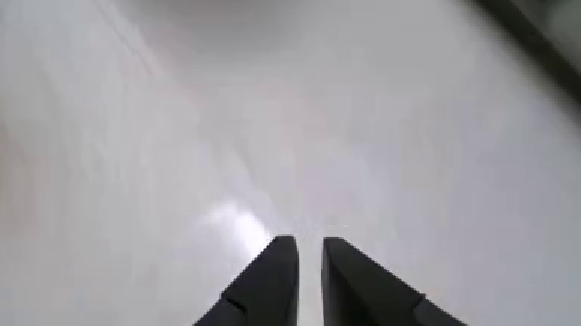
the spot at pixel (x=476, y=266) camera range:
321 millimetres.
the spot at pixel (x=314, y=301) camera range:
296 millimetres.
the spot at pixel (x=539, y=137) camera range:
367 millimetres.
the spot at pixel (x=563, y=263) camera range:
333 millimetres.
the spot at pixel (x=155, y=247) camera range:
292 millimetres.
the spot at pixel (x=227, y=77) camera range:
345 millimetres.
